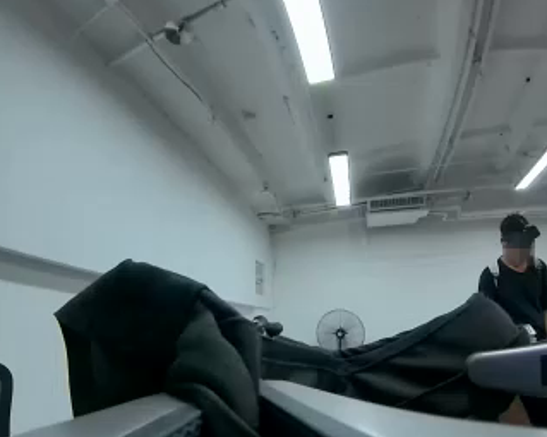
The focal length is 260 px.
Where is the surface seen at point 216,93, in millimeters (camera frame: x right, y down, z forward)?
(-487, -1154, 2249)

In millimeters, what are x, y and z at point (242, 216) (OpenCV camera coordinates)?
(-409, -27, 3448)

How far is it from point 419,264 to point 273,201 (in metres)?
2.332

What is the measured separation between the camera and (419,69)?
2.177 metres

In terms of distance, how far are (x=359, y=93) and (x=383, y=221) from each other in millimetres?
1876

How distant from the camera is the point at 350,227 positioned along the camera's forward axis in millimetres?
4080

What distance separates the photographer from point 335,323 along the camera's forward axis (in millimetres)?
3366

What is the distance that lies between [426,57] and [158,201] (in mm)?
2615

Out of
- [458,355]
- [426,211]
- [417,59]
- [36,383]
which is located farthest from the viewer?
[426,211]

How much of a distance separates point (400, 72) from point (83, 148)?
2646 millimetres

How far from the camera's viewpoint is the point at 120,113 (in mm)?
1661

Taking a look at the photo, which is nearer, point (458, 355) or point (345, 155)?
point (458, 355)

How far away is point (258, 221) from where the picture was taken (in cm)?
394.6

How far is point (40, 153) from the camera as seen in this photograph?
41.20 inches

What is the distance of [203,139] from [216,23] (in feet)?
3.623

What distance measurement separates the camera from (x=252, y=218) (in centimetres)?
376.4

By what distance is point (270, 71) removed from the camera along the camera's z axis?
6.944 feet

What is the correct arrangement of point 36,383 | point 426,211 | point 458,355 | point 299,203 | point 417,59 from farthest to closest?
1. point 299,203
2. point 426,211
3. point 417,59
4. point 36,383
5. point 458,355

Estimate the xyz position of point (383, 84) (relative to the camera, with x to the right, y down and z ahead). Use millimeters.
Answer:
(1058, -1284, 2346)

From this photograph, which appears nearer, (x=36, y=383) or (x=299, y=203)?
(x=36, y=383)

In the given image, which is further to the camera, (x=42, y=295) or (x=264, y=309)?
(x=264, y=309)

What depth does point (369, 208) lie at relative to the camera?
349.0 centimetres

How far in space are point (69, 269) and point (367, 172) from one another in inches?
139.25
